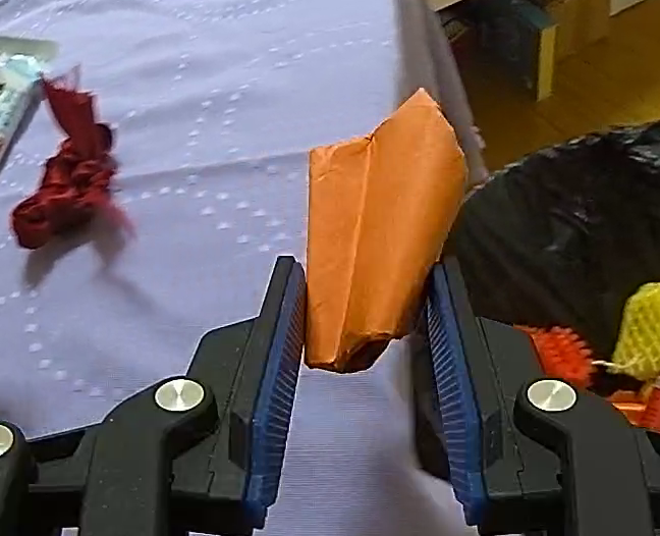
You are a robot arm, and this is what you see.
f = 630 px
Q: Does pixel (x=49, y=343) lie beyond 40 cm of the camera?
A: nope
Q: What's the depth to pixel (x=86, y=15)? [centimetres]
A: ~35.2 cm
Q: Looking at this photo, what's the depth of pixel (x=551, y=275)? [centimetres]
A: ~39.5 cm
